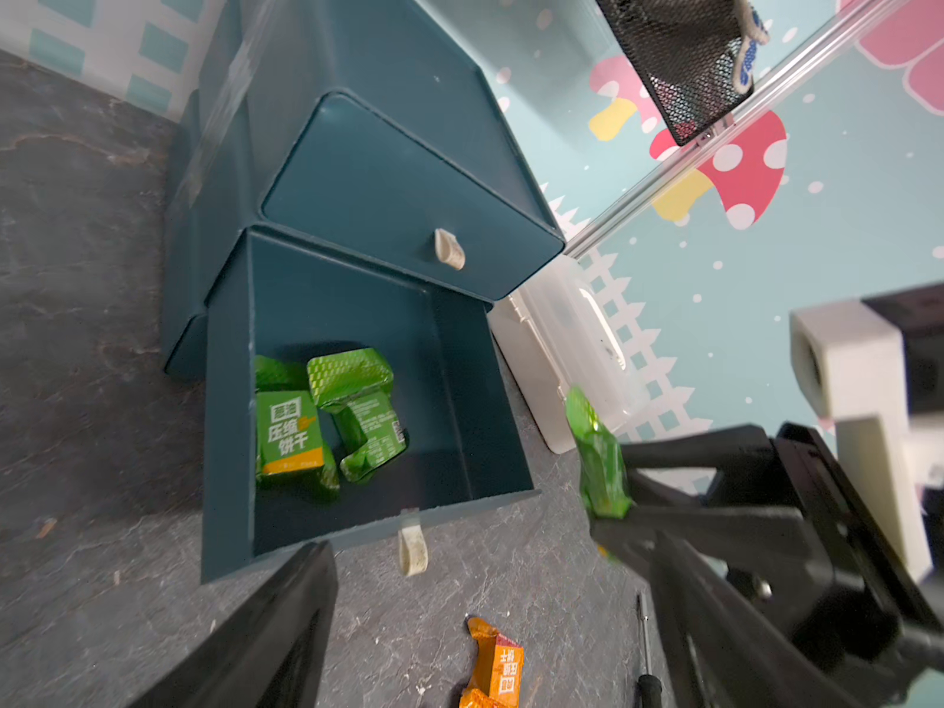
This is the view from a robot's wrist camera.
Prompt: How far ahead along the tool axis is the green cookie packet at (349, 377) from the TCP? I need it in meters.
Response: 0.152 meters.

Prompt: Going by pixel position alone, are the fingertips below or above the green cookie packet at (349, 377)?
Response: Below.

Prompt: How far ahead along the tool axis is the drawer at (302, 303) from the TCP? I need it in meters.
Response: 0.189 meters.

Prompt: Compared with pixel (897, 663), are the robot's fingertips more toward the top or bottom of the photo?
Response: Top.

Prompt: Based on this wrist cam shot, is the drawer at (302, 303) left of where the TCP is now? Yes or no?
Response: Yes.

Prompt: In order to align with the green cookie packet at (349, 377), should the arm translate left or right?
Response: Left.

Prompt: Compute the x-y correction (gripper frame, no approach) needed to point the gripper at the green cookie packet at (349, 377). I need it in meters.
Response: Left: 0.087 meters, down: 0.043 meters.

